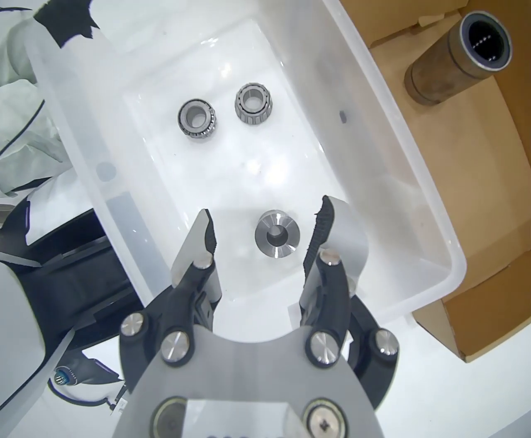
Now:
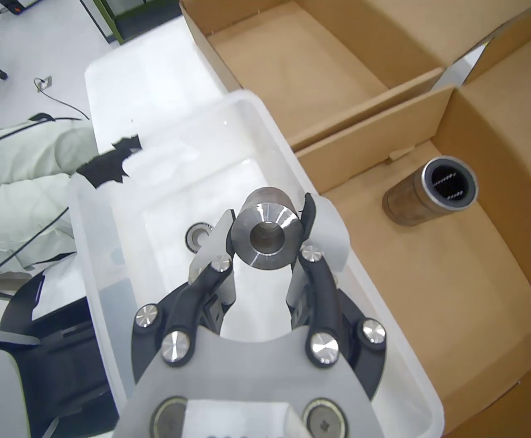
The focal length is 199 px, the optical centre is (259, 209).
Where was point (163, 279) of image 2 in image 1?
[160, 173]
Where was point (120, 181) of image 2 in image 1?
[89, 35]
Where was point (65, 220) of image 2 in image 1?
[35, 132]
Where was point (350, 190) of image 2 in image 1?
hidden
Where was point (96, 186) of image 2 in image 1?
[61, 45]
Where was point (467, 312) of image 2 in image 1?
[471, 197]
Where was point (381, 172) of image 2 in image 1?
[405, 43]
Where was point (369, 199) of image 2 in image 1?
[390, 74]
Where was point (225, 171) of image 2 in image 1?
[219, 38]
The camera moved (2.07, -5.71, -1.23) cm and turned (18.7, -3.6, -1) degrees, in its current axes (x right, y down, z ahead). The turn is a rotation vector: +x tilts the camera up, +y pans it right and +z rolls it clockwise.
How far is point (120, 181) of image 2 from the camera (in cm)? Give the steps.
Match in image 1: (89, 35)
Lens distortion: too large to triangulate
Depth by eye ≈ 19.9 cm
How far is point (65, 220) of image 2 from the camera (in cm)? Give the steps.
Match in image 1: (35, 132)
Lens distortion: too large to triangulate
Depth by eye ≈ 43.2 cm
